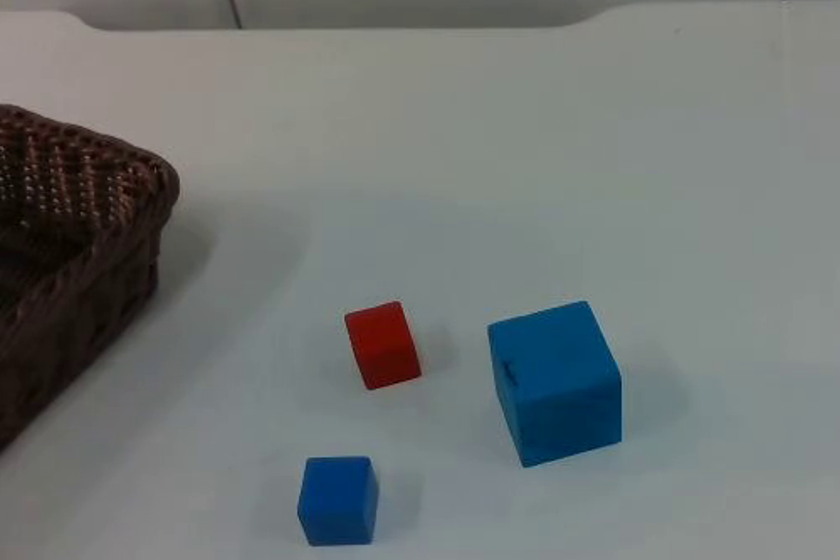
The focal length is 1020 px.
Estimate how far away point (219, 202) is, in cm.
61.6
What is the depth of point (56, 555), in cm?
46.1
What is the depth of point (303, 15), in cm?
76.2
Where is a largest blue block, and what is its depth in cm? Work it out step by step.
Position in the image: (555, 384)
Endpoints: (540, 312), (576, 454)
Size in pixels = √((576 − 540)² + (454 − 312)²) = 146 px
Physical size ≈ 6.8 cm
Depth = focal length × physical size / size in pixels = 1020 × 6.8 / 146 = 47.5 cm
